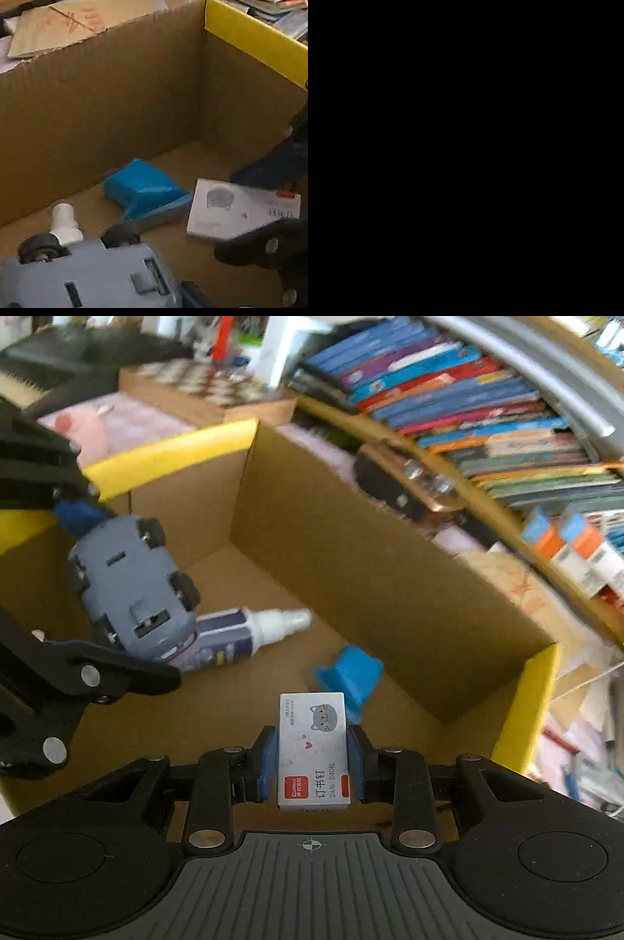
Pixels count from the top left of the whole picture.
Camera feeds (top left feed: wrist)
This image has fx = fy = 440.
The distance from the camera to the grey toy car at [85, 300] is 0.12 m.
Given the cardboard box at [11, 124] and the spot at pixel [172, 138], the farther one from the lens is the spot at pixel [172, 138].
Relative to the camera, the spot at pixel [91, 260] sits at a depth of 0.13 m.
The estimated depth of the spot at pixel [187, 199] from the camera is 0.27 m.
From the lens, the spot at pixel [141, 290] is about 0.12 m away.
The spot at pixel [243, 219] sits 0.20 m from the camera.
